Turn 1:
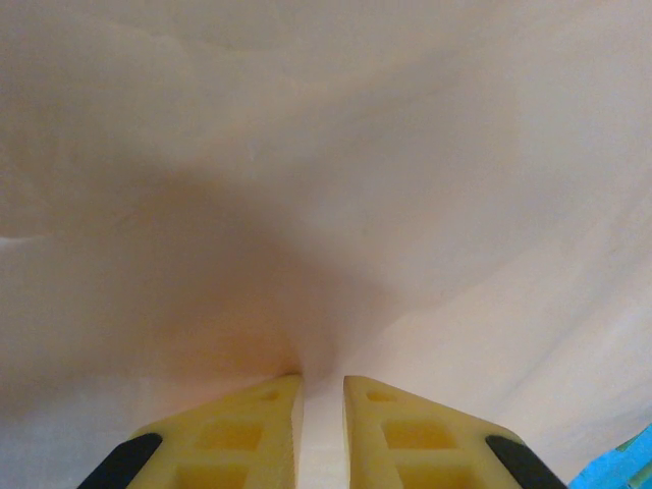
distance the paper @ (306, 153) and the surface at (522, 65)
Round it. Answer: roughly 4 cm
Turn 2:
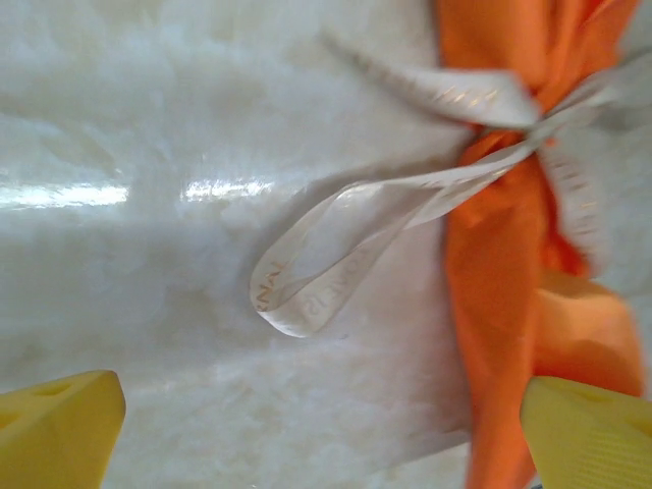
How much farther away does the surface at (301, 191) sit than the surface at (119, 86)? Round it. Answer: roughly 4 cm
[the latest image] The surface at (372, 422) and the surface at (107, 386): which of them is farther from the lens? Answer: the surface at (372, 422)
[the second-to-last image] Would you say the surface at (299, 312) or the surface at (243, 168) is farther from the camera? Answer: the surface at (299, 312)
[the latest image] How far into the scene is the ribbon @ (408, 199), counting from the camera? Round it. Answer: roughly 24 cm
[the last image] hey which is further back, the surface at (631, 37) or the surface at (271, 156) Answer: the surface at (631, 37)
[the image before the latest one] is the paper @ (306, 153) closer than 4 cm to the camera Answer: no
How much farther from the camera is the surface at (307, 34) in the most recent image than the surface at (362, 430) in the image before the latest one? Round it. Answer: 14 cm
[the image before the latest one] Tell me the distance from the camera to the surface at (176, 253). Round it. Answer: roughly 7 cm
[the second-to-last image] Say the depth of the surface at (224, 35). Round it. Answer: roughly 5 cm
